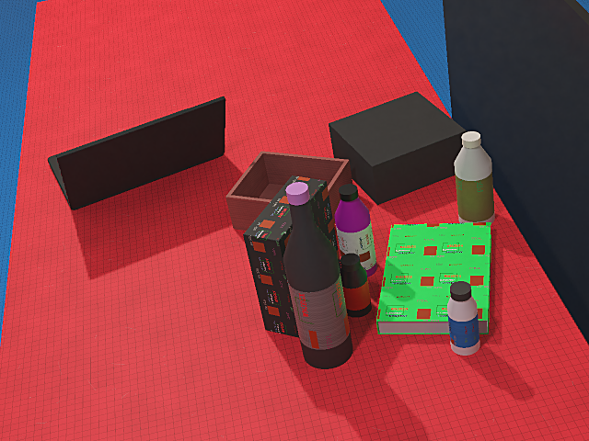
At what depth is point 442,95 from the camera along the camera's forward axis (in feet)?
12.679

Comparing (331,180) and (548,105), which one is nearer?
(331,180)

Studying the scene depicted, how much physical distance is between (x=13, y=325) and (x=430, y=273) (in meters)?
0.699

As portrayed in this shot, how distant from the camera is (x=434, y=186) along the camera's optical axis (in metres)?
1.863

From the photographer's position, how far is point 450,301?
1468mm

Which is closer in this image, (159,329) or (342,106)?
(159,329)

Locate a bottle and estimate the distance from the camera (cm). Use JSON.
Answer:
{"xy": [474, 181], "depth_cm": 168.5}

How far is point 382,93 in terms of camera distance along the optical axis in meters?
2.166

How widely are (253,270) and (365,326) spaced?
197 mm

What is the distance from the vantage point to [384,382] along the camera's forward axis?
1.487m

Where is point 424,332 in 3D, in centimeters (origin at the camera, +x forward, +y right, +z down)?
(155.4, 19.6, 16.8)

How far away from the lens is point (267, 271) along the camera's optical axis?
153.3 cm

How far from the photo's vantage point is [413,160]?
182.4cm

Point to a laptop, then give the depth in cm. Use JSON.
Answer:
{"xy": [141, 154], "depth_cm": 192.1}

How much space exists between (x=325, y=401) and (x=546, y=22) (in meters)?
1.115

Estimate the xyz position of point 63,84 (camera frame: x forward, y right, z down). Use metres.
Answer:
(2.444, -0.546, -0.323)

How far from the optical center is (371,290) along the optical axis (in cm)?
165.6

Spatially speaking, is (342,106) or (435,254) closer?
(435,254)

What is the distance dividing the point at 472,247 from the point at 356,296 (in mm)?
218
